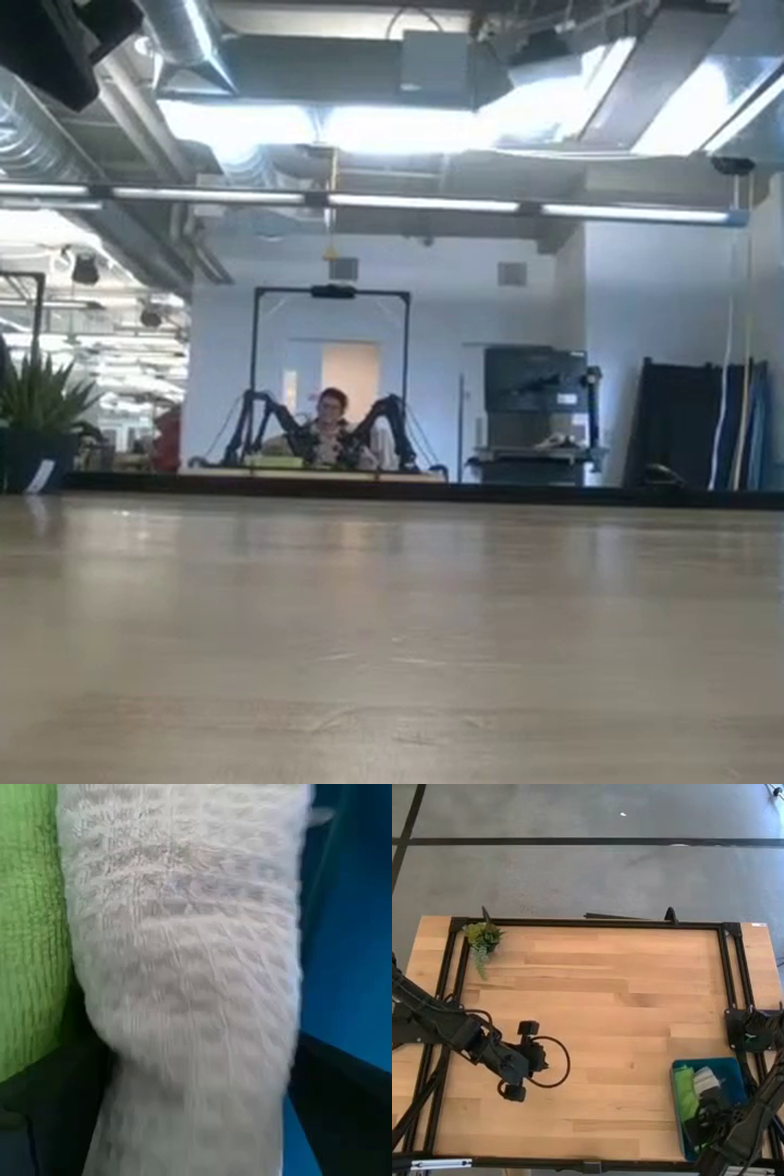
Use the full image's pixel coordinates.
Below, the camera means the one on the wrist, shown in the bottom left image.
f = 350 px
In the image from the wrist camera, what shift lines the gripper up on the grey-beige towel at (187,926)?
Just 0.6 centimeters to the left and 4.0 centimeters up.
